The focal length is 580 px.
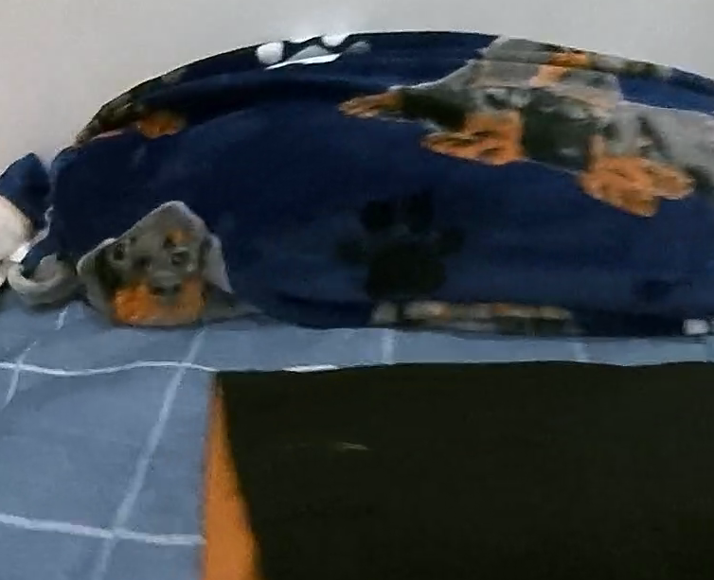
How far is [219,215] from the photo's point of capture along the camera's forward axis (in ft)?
1.17

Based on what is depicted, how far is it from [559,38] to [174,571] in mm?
485

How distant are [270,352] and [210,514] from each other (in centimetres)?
12.9

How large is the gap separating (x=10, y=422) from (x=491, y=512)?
273 millimetres

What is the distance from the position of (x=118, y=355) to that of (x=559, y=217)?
0.29 m

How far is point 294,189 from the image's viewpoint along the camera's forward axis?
0.35 m

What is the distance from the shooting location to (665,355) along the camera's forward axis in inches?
13.57

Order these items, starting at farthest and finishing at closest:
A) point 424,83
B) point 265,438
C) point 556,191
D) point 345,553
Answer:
point 424,83 > point 556,191 > point 265,438 > point 345,553

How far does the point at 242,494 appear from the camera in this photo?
240 millimetres

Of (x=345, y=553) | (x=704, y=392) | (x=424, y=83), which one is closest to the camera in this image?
(x=345, y=553)

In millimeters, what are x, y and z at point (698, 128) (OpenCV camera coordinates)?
(256, -139, 382)

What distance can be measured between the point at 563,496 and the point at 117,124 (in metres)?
0.43

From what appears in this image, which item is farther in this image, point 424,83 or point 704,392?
point 424,83

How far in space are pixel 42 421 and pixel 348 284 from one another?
20.1 cm

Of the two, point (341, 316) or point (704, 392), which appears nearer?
point (704, 392)

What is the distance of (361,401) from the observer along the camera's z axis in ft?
0.94

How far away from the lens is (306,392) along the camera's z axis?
0.29 metres

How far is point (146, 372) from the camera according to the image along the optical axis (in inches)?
13.20

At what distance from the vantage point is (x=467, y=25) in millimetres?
452

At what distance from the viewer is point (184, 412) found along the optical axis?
0.31 metres

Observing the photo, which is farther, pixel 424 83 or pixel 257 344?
pixel 424 83

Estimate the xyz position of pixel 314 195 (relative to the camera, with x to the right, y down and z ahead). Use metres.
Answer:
(-0.025, -0.058, 0.350)

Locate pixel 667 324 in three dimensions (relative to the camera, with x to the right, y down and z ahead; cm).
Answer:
(21.0, 1.3, 35.7)
